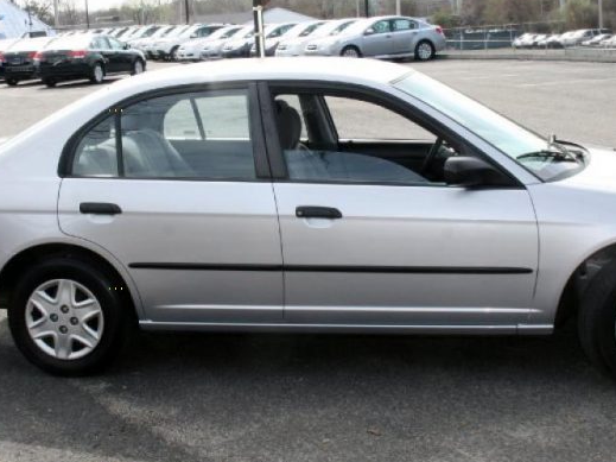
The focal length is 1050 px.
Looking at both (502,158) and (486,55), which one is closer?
(502,158)

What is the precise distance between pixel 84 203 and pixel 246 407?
1.30 m

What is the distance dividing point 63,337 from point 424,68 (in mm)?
28531

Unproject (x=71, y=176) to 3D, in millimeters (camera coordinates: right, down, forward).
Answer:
(-1192, -276, 5363)

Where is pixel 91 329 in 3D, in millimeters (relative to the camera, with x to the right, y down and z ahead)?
(-1095, 500, 5389)

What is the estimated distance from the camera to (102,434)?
475 centimetres

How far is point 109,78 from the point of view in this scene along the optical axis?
3349cm

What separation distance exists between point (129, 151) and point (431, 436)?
2095 millimetres

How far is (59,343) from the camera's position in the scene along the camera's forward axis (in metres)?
5.41

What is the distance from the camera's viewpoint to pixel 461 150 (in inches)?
200

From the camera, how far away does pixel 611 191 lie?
4919mm

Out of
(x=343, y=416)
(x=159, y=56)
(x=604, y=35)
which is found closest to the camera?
(x=343, y=416)

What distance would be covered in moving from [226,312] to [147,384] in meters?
0.56

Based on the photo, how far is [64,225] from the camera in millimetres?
5286

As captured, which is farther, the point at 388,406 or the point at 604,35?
the point at 604,35

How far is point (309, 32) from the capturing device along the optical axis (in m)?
37.6

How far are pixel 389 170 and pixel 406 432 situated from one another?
1.31 m

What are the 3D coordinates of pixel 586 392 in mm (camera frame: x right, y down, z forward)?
(1324, 767, 4957)

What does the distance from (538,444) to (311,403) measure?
3.72 feet

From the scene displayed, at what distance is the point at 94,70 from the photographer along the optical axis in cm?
3121

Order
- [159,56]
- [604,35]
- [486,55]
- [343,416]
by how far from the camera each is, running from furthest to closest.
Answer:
1. [604,35]
2. [159,56]
3. [486,55]
4. [343,416]

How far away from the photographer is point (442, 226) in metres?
4.93
